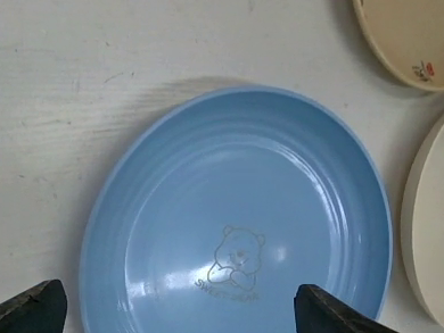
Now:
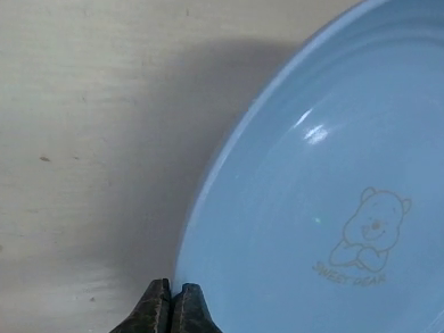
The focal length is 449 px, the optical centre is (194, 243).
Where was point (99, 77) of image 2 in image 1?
[38, 107]
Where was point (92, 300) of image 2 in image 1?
hidden
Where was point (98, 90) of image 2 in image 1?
[38, 117]
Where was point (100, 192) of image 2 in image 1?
[49, 206]
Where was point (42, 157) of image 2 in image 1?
out of view
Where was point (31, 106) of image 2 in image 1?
out of view
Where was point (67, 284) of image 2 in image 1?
hidden
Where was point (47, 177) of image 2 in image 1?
out of view
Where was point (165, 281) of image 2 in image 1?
on the gripper
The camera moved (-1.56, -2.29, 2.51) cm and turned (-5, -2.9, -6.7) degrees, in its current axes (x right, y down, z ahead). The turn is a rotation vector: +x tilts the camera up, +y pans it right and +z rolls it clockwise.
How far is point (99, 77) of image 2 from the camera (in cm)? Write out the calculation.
Same point in image 1: (38, 107)
Lens distortion: small
With the camera's turn undone = (38, 107) rotated by (5, 2.9, 6.7) degrees = (78, 49)
Shift in y = 49 - 77 = -28 px
Pixels from centre = 49 - 243 = -194 px
Depth = (focal length * move down - pixels from centre * move ahead) / shift = (449 * (-2.29) - (-194) * 2.51) / (-28) = (-1028.21 - (-486.94)) / (-28) = -541.27 / (-28) = 19.3 cm
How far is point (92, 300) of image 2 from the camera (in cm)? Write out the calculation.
Same point in image 1: hidden, so can't triangulate
Depth ~ 20.9 cm
